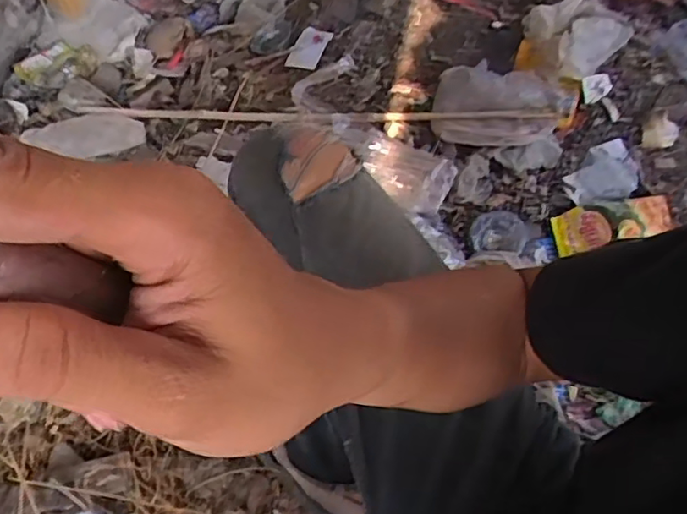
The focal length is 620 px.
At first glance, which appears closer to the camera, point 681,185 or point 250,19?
point 681,185

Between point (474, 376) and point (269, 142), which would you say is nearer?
point (474, 376)

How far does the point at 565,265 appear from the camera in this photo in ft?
1.260

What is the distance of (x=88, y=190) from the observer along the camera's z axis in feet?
0.462

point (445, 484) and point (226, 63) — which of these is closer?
point (445, 484)

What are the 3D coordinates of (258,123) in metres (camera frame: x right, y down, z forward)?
(-0.160, -0.251, 1.170)

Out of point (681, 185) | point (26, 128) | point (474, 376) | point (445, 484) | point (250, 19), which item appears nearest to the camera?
point (474, 376)

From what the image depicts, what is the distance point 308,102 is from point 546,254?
510 millimetres

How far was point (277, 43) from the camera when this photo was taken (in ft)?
4.201

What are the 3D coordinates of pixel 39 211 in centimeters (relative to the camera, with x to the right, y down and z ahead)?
(-6.5, -1.0, 13.2)

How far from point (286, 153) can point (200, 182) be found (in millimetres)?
364

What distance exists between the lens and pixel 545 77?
1103 millimetres

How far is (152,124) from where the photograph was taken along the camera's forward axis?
1.189 metres

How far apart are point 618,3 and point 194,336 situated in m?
1.282

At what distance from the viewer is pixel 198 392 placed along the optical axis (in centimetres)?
15.7

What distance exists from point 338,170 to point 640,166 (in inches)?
28.48

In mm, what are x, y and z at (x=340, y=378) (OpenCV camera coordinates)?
(-1, 41, 208)

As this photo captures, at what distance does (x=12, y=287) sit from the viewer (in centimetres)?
14.6

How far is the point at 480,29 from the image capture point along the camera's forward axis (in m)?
1.208

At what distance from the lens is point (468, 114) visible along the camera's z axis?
3.666ft

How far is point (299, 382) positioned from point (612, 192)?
97.3 centimetres

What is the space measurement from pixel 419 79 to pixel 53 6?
775 mm

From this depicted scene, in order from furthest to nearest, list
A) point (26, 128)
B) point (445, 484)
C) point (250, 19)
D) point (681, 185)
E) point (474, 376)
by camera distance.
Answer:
point (250, 19), point (26, 128), point (681, 185), point (445, 484), point (474, 376)
